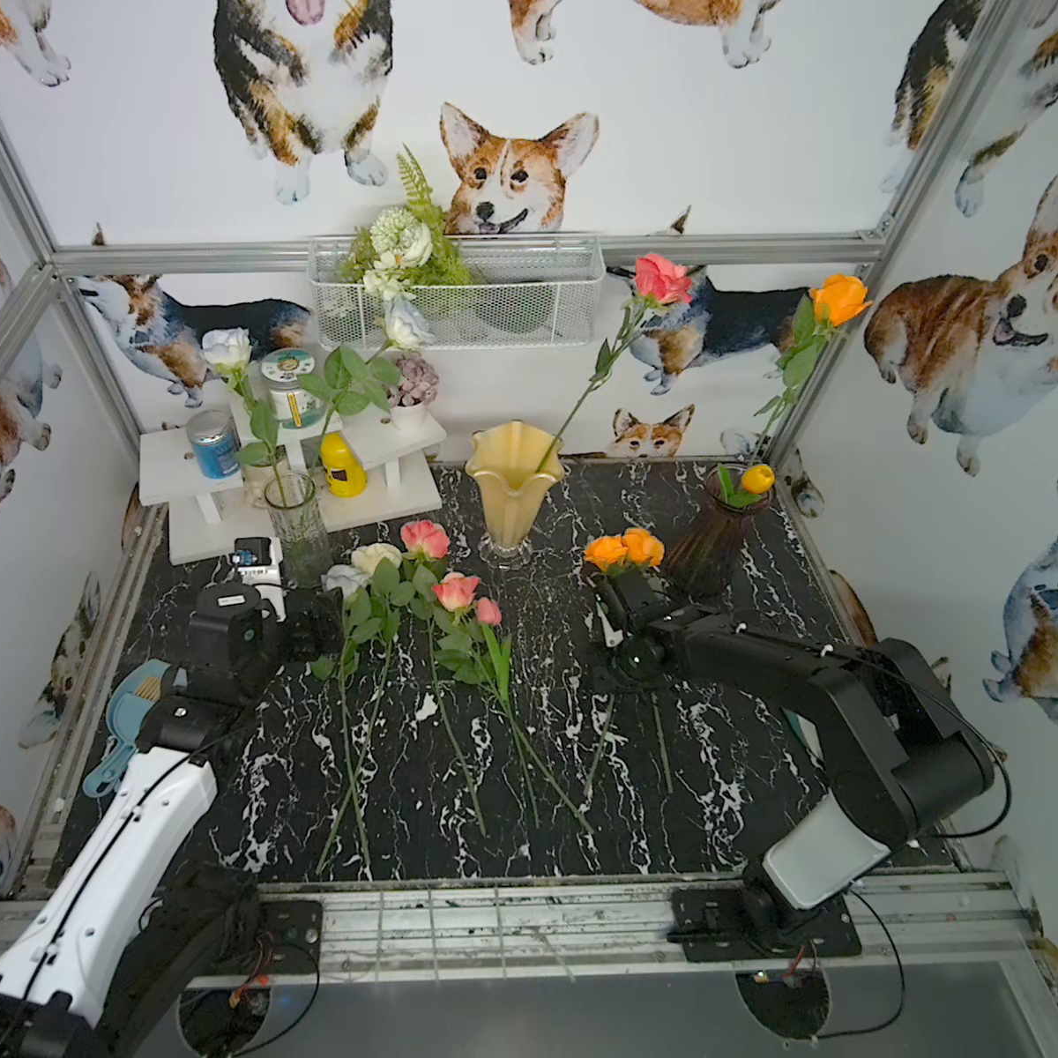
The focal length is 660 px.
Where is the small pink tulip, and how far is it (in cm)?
(490, 614), 99.5 cm
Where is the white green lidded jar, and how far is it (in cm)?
(293, 406), 93.5 cm
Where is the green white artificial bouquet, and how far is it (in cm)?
(409, 250), 79.0 cm
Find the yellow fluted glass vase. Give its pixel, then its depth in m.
(515, 465), 1.018 m
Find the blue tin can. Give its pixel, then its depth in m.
(215, 434), 0.954 m
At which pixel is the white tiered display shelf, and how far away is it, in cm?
(207, 514), 112.4 cm
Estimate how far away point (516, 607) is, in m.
1.046
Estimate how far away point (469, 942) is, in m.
0.754
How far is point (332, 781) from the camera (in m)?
0.868
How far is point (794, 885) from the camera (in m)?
0.633
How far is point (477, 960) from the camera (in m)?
0.745
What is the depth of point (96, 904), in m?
0.441
